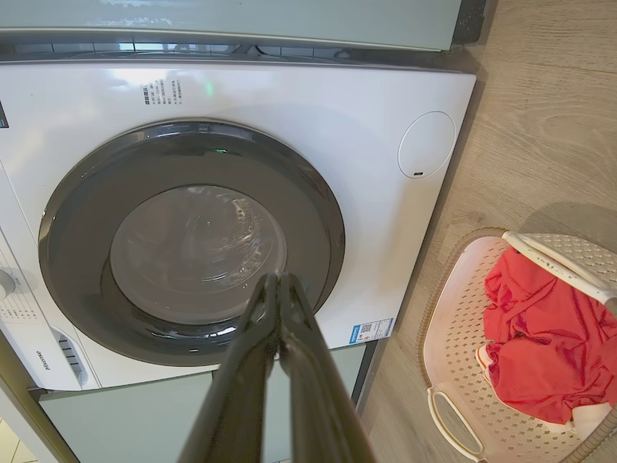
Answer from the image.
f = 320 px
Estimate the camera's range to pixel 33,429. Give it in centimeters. Approximately 59.2 centimeters.
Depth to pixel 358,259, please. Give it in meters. 0.650 meters or so.
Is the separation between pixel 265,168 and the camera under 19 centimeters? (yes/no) no
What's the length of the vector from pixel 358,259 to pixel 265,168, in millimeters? It comes to 291 millimeters.
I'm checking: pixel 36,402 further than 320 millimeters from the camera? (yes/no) yes
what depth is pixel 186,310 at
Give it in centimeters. Pixel 186,310 sits about 59.6 centimeters away.
